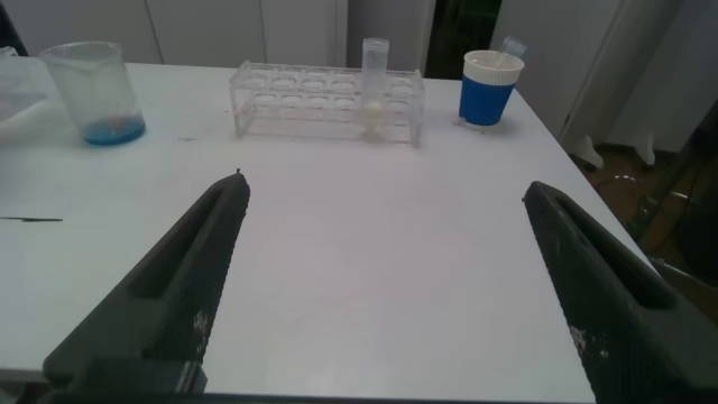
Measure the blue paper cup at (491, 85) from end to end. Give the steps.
Actual size: about 10.0 cm
Edges: (487, 124), (495, 52)
Size in pixels = sqrt((495 - 487)^2 + (124 - 52)^2) = 72 px
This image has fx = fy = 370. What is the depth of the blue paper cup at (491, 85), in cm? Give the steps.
Depth = focal length * actual size / size in pixels = 370 * 10.0 / 72 = 51.4 cm
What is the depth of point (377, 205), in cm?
37.8
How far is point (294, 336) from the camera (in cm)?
26.5
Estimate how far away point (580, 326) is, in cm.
8.9
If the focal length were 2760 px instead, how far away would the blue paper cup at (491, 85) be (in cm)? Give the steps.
Depth = focal length * actual size / size in pixels = 2760 * 10.0 / 72 = 383.3 cm
